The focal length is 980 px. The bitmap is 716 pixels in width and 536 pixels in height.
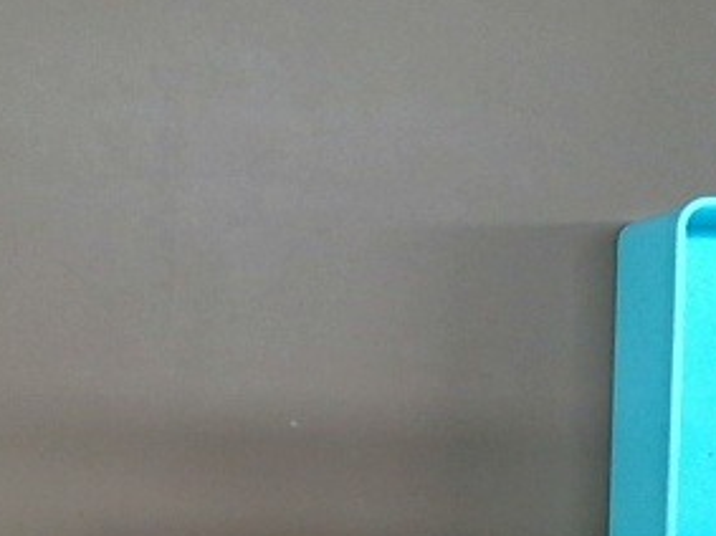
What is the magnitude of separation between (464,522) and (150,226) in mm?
255

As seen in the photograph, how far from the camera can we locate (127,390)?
0.561m

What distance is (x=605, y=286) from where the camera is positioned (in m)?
0.594

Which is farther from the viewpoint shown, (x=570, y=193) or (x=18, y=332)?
(x=570, y=193)

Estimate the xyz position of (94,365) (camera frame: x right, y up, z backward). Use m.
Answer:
(-0.154, -0.057, -0.559)

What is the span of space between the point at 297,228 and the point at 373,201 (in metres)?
0.047

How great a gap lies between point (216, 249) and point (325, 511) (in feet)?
0.554

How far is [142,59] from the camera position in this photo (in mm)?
559

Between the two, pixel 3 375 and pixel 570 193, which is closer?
pixel 3 375

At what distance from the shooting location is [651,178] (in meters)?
0.595

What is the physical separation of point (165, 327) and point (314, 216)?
108 millimetres

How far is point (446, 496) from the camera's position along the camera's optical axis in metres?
0.585

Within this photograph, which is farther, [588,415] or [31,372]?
[588,415]

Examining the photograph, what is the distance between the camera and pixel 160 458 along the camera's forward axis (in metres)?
0.564

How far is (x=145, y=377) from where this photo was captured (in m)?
0.562

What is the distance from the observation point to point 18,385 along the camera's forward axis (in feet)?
1.816

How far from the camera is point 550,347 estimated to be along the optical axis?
591 millimetres

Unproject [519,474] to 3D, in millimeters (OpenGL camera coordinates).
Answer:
(95, -123, -590)

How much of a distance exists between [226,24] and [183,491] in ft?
0.894

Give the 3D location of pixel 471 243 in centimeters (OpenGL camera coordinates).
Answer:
(6.4, 1.3, -58.4)

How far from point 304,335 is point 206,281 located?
2.57 inches
